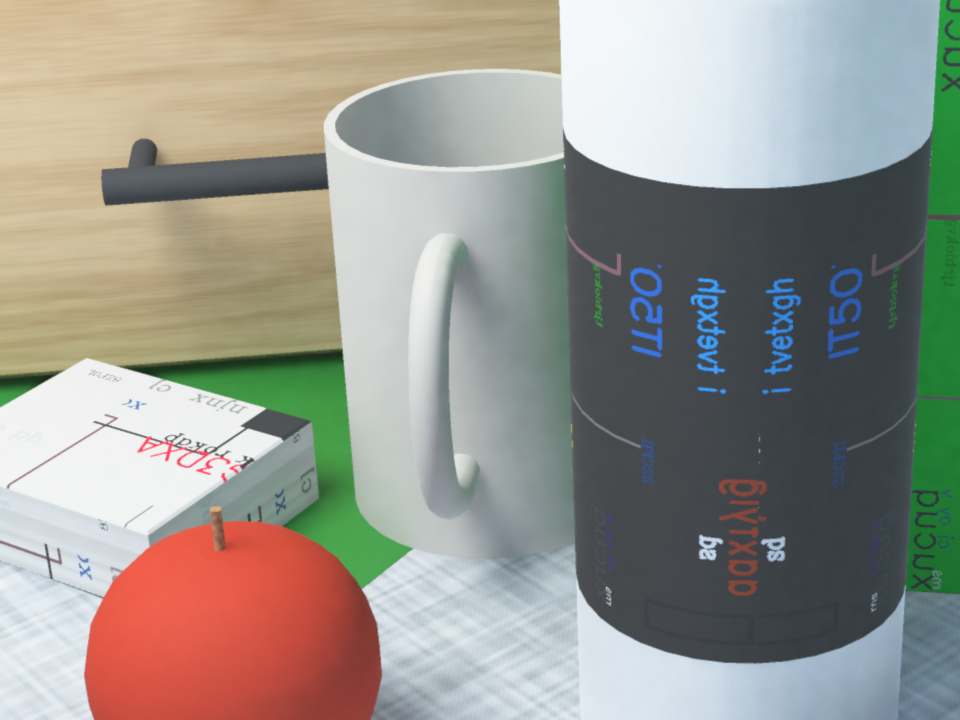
Estimate the distance between the camera and the spot at pixel 387,503.
[A] 0.819 metres [B] 0.550 metres
[B]
How far off is the mug at 494,317 from whoever took this picture?
[A] 0.849 metres [B] 1.411 metres [C] 0.307 metres [D] 0.511 metres
[D]
What depth would a depth sensor at the camera report for the box at 137,469?
[A] 1.788 metres [B] 0.984 metres [C] 0.542 metres [D] 3.249 metres
[C]
How much distance separates the camera from the spot at pixel 557,129?
[A] 1.186 metres [B] 0.562 metres [C] 0.816 metres
[B]
Which has the larger distance to the camera, the spot at pixel 132,110 or the spot at pixel 625,436?
[A] the spot at pixel 132,110 [B] the spot at pixel 625,436
[A]
Estimate how far from the lens the spot at pixel 888,483 is.
[A] 0.298 metres [B] 0.420 metres [C] 0.211 metres [D] 0.150 metres
[B]
